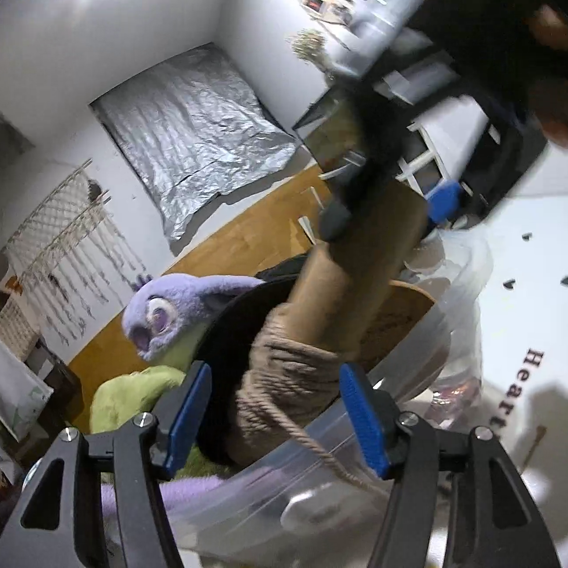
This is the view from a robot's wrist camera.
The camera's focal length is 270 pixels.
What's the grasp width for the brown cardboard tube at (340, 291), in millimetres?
Approximately 37 millimetres.
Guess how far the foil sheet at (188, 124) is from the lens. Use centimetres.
Approximately 93.5 centimetres.
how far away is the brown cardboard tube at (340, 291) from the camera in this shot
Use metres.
Approximately 0.112 metres.
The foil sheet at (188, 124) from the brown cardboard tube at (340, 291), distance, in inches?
Approximately 46.0 inches.
